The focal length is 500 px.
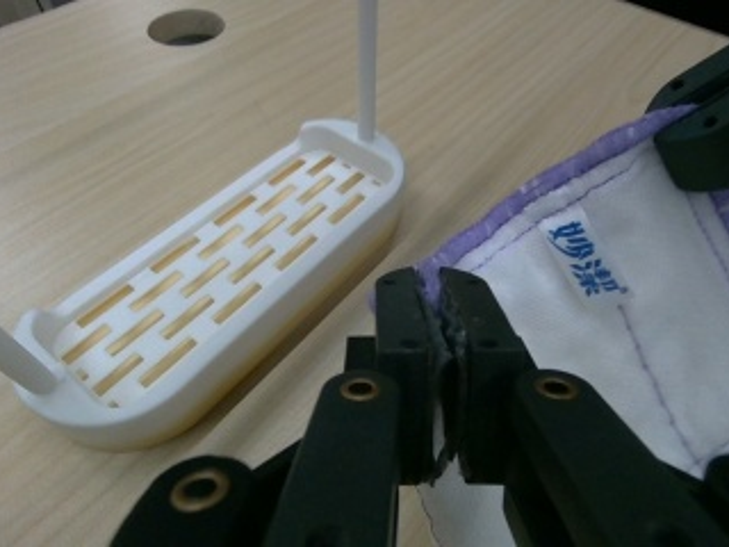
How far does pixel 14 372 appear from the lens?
0.453ft

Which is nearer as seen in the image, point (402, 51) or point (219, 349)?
point (219, 349)

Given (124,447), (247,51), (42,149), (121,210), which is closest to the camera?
(124,447)

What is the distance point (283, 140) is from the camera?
26.2cm

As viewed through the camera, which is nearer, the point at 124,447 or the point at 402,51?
the point at 124,447

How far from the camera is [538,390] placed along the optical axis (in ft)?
0.215

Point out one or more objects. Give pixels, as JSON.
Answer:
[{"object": "towel", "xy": [634, 308]}]

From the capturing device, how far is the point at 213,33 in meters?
0.349

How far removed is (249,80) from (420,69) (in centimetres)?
10.4

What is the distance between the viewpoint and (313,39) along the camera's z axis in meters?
0.325

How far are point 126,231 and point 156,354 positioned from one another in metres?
0.075

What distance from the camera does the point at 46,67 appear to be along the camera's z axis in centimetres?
30.0

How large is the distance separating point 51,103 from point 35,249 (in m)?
0.109

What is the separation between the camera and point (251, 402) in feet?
0.573

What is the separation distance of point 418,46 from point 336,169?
0.144m

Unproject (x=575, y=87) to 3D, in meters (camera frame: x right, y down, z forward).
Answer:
(0.130, -0.114, 0.297)

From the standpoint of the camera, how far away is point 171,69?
30.0 cm

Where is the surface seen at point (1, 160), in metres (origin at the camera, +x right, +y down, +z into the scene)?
(-0.177, -0.055, 0.249)
